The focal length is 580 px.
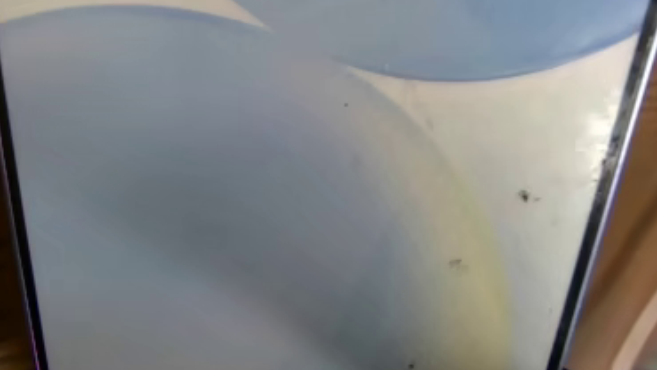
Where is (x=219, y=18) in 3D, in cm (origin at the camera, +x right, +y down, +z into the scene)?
(-1.2, -1.8, 6.5)

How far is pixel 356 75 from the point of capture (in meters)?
0.068

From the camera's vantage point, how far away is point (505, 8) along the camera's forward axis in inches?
2.68

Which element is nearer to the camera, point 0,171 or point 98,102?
point 98,102

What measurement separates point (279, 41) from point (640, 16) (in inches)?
1.60

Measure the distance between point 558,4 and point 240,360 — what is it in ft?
0.192

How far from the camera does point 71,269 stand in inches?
2.80

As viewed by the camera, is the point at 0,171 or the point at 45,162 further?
the point at 0,171

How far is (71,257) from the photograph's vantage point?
71 mm

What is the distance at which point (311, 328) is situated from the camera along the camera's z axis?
77mm

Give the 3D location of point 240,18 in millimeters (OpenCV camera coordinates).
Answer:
(-10, -18, 65)

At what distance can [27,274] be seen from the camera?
0.071 meters

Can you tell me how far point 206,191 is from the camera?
0.230 feet

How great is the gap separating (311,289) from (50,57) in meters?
0.042

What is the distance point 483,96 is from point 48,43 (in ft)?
0.165

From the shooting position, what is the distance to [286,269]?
74mm

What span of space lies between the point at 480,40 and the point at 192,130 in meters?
0.035

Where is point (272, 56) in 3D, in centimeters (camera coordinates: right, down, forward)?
(-0.7, -1.4, 6.6)

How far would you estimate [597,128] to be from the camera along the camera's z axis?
74 mm
